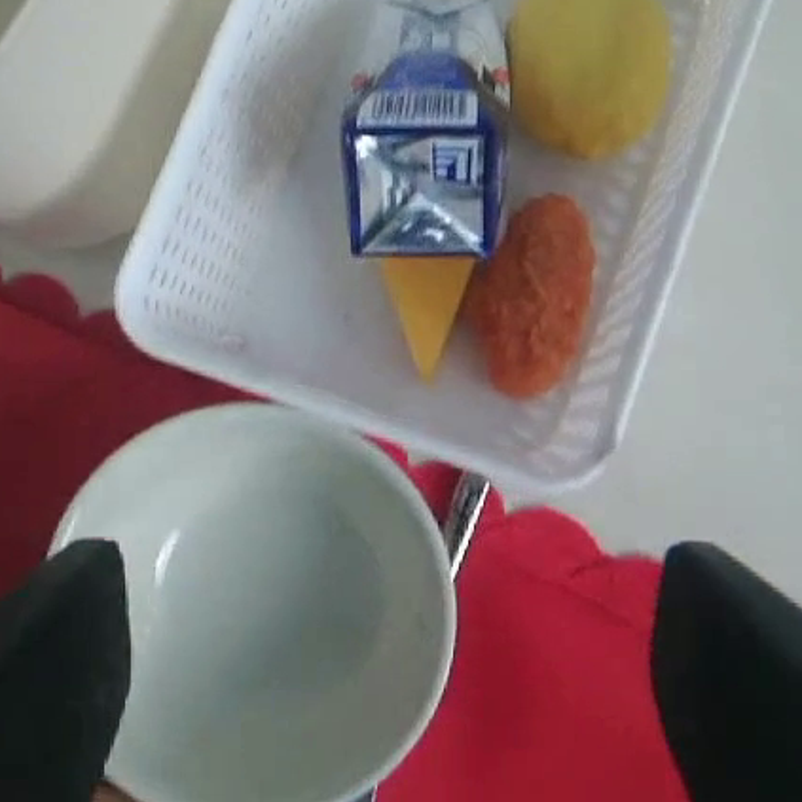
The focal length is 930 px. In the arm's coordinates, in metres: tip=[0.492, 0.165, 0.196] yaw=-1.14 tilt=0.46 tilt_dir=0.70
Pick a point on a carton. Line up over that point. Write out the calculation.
Carton: at (425, 158)
Spot straight below the gripper: (459, 495)
Error right in the image ≈ -0.008 m
Error up in the image ≈ 0.102 m
Image right, in the arm's axes = (cos(yaw), sin(yaw)) = (cos(-1.14), sin(-1.14)) = (0.418, -0.909)
Image up, in the arm's axes = (-sin(yaw), cos(yaw)) = (0.909, 0.418)
Move = error right * image right + error up * image up = -0.008 * (0.418, -0.909) + 0.102 * (0.909, 0.418) = (0.089, 0.050) m
New position = tip + move = (0.492, 0.165) + (0.089, 0.050) = (0.581, 0.215) m
Length of the move = sqrt(0.089^2 + 0.050^2) = 0.102 m
Lined up already (within 0.02 m)? 0.102 >= 0.02, so no
